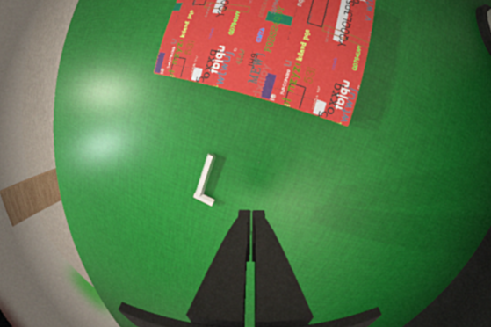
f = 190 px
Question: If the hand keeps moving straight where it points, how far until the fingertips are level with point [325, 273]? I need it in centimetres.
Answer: 1.2 centimetres or so.

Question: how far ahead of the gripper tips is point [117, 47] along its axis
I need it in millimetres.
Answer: About 79 millimetres along the axis.

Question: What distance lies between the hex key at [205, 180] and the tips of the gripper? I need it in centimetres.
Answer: approx 6.2 centimetres

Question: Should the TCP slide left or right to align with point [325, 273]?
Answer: Confirmed: right.

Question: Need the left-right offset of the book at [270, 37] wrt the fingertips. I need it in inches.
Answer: My estimate is 0.6 inches right.

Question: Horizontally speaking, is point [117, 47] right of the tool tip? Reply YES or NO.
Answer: NO

